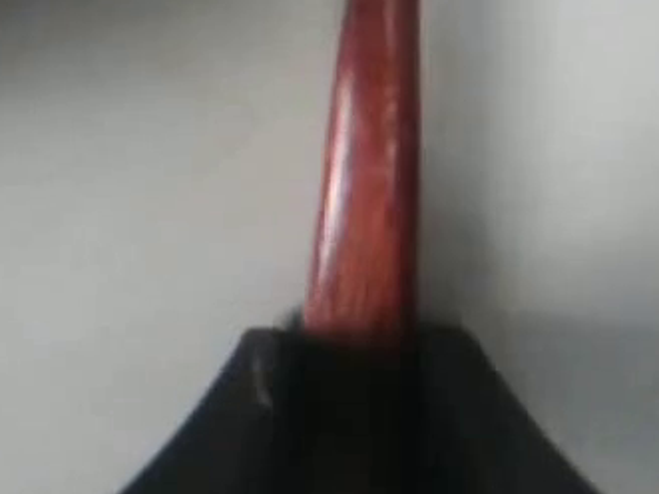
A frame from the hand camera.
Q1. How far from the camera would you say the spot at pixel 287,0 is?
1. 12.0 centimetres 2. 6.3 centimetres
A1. 1

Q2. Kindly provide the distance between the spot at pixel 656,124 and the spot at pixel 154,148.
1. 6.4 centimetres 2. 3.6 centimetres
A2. 1

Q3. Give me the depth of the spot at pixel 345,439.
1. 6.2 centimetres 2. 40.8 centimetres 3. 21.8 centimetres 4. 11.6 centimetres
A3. 4

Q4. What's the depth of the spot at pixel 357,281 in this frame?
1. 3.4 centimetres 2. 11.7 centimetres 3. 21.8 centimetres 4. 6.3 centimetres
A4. 2

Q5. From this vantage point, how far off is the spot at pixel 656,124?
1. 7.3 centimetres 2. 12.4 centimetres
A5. 2

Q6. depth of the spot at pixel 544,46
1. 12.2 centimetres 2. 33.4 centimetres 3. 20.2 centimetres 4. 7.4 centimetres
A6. 1

